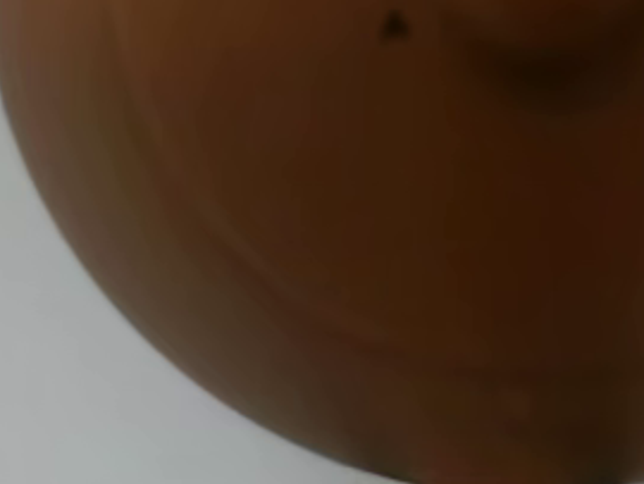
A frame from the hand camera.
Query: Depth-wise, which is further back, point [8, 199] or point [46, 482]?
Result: Point [46, 482].
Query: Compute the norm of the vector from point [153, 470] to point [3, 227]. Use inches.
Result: Approximately 3 in.
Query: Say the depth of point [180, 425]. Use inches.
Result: Approximately 13 in.
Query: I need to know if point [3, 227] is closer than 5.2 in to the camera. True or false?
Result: False.
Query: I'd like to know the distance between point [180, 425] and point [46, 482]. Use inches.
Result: Approximately 2 in.
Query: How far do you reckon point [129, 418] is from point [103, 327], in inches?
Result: Approximately 1 in.
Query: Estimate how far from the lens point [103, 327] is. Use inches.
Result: Approximately 13 in.
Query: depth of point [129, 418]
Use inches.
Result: Approximately 13 in.
